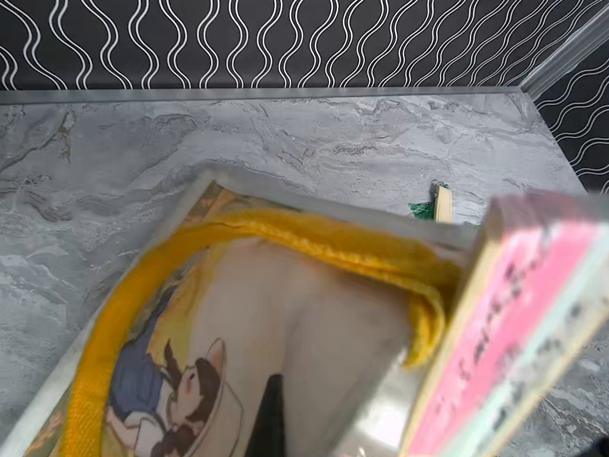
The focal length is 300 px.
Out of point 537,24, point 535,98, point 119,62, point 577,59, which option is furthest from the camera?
point 535,98

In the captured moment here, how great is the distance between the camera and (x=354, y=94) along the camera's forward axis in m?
0.522

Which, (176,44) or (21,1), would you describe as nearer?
(21,1)

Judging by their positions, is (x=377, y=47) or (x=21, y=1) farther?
(x=377, y=47)

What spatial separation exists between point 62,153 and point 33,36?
0.127 m

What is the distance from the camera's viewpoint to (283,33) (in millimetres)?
416

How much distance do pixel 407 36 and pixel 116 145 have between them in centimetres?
46.0

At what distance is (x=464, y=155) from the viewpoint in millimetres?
531

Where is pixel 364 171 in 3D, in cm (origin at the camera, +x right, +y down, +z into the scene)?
(9.0, -8.2, 46.1)

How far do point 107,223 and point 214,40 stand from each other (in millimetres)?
261

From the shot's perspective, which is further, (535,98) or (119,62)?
(535,98)

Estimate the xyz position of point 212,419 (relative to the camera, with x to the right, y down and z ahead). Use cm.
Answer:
(-3.7, 7.1, 12.1)

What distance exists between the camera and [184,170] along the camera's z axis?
15.08 inches

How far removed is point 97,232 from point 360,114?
16.10 inches

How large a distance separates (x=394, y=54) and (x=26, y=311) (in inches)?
23.47

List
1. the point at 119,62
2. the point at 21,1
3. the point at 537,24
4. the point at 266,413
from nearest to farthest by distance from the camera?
the point at 266,413 < the point at 21,1 < the point at 119,62 < the point at 537,24

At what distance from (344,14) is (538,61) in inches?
18.90

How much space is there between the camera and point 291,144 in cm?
44.2

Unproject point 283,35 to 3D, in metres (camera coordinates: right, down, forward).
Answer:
(-0.031, -0.257, 0.420)

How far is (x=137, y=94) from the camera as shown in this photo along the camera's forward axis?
1.318 feet

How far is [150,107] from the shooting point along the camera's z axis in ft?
1.315

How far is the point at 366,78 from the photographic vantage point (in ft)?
1.765

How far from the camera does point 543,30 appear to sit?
556 mm
